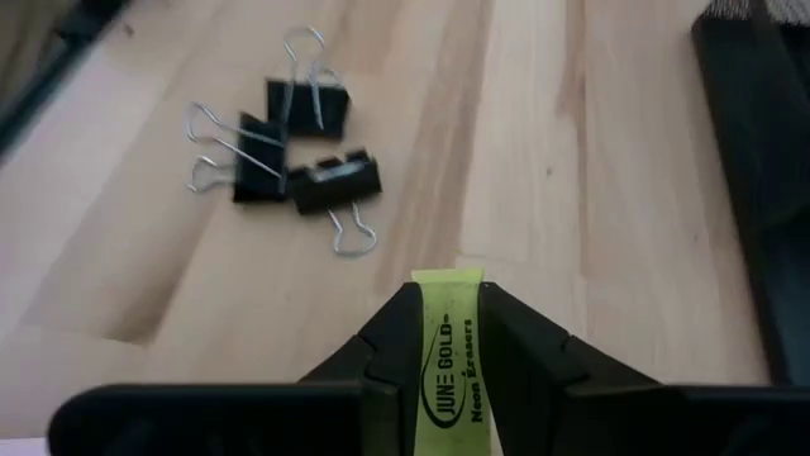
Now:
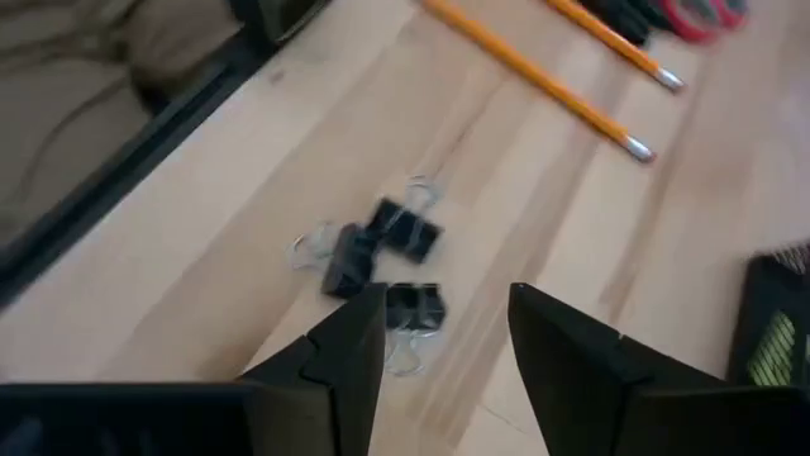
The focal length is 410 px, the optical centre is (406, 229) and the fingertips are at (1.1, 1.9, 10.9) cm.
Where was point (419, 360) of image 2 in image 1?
[371, 233]
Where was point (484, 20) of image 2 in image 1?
out of view
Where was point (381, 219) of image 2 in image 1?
[275, 105]
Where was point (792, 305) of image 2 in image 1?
[755, 69]
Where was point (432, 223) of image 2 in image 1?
[328, 85]
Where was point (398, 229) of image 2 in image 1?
[297, 109]
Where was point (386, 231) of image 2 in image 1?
[285, 115]
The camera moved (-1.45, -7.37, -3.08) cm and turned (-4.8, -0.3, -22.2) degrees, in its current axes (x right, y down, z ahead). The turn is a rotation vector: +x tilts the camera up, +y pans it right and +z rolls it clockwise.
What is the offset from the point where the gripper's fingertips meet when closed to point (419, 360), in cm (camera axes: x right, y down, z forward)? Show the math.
Same point in image 1: (371, 233)
Lens distortion: small
With the camera's turn undone = (371, 233) rotated by (4.8, 0.3, 22.2) degrees = (381, 186)
Shift in y = 186 - 360 = -174 px
Pixels from centre = 186 - 229 = -43 px
Depth = (focal length * move down - pixels from centre * move ahead) / shift = (410 * (-7.37) - (-43) * (-3.08)) / (-174) = (-3021.7 - 132.44) / (-174) = -3154.14 / (-174) = 18.1 cm
Right of the camera = (x - centre x) * depth / focal length = (419 - 406) * 18.1 / 410 = 0.6 cm
Down from the camera = (y - centre y) * depth / focal length = (360 - 229) * 18.1 / 410 = 5.8 cm
Offset = (right, down, depth) - fingertips = (0.6, 5.8, 18.1) - (1.1, 1.9, 10.9) = (-0.5, 3.9, 7.2) cm
If I closed now, would that point be between the fingertips? no
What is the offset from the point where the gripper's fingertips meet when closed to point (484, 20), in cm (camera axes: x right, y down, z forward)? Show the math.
Same point in image 1: out of view, so can't triangulate
Estimated depth ≈ 25.5 cm
Right of the camera = (x - centre x) * depth / focal length = (484 - 406) * 25.5 / 410 = 4.9 cm
Down from the camera = (y - centre y) * depth / focal length = (20 - 229) * 25.5 / 410 = -13.0 cm
Offset = (right, down, depth) - fingertips = (4.9, -13.0, 25.5) - (1.1, 1.9, 10.9) = (3.8, -14.9, 14.6) cm
If I closed now, would that point be between the fingertips? no
